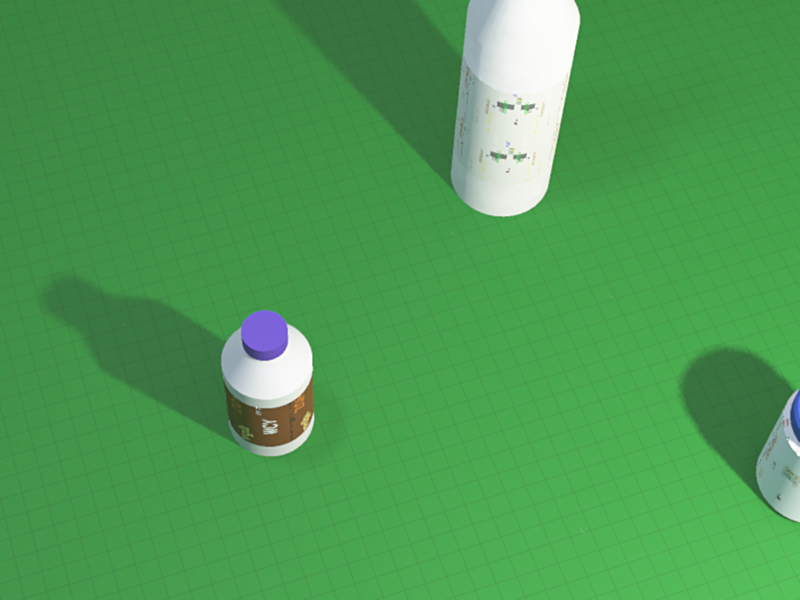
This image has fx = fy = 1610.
So how far is the bottle located at (268, 385) from the point at (631, 14)?
(A) 16.8 cm (B) 28.9 cm (C) 49.9 cm
Answer:
(C)
So how far is the point at (271, 290) from the point at (292, 468)?
(A) 14.5 cm (B) 6.8 cm
Answer:
(A)
So how far is the point at (770, 400) from the point at (516, 146)?
(A) 46.2 cm (B) 25.7 cm
Answer:
(B)
So how far is the point at (391, 269) from the point at (527, 145)?
(A) 21.2 cm (B) 14.0 cm
Answer:
(B)
What is the distance between the camera and the bottle located at (268, 385)?
(A) 156.0 cm (B) 69.5 cm (C) 104.1 cm (D) 46.4 cm
Answer:
(C)
In this picture, how far from the camera is the point at (292, 468)?
(A) 111.4 cm (B) 23.6 cm (C) 51.3 cm
Answer:
(A)
How far away does the point at (516, 146) sit from the point where this was shot?
(A) 60.1 cm (B) 115.1 cm
Answer:
(B)
